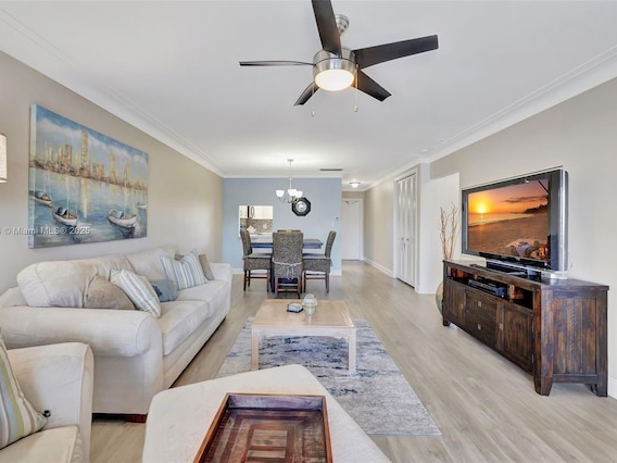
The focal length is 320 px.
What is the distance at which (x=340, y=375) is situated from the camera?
8.68ft

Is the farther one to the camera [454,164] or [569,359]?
[454,164]

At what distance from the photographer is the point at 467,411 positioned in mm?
2168

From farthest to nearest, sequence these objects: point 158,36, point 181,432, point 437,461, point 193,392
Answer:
point 158,36 → point 437,461 → point 193,392 → point 181,432

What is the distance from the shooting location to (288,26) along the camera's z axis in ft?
6.50

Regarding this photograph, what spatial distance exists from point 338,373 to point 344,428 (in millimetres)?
1716

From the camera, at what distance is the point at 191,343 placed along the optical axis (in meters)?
2.71

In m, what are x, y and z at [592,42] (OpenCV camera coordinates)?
(1.88, -1.25, 2.18)

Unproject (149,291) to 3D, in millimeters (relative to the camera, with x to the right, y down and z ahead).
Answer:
(-1241, 468, 2450)

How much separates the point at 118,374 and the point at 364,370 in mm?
1850

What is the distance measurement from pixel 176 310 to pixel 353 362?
152 centimetres

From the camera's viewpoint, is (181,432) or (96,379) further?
(96,379)

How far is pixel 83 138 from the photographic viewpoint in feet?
8.77

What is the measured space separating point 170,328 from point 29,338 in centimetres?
76

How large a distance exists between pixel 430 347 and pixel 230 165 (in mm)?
5058

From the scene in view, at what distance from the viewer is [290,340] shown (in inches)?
135

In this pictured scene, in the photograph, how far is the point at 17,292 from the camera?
1993 mm

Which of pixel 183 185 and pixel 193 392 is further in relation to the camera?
pixel 183 185

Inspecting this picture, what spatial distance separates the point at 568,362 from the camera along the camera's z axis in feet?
7.95

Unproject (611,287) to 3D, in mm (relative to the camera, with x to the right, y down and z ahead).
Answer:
(2225, 411, 2428)

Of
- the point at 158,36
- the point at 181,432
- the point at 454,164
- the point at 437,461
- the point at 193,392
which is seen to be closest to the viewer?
the point at 181,432

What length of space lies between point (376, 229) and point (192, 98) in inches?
272

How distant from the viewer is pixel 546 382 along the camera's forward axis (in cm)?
239
